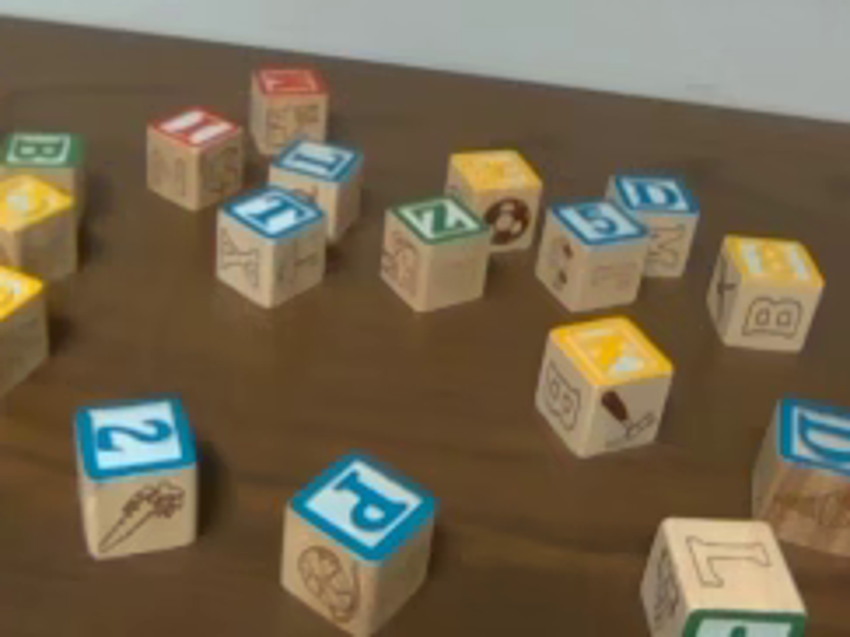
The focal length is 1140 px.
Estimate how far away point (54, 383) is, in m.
0.377
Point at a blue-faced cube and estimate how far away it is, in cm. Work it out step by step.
Position in the image: (820, 470)
Edge pixels: (798, 544), (843, 411)
Span in the image = √((843 - 798)² + (544 - 411)²) = 140 px
Real span ≈ 4.1 cm
Depth = focal length × real span / span in the image = 1140 × 4.1 / 140 = 33.4 cm
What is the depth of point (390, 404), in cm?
38.1
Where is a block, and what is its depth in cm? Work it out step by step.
Position in the image: (362, 512)
Edge pixels: (314, 606), (400, 478)
Span in the image = √((400 - 314)² + (606 - 478)²) = 154 px
Real span ≈ 4.1 cm
Depth = focal length × real span / span in the image = 1140 × 4.1 / 154 = 30.4 cm
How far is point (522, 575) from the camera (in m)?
0.320
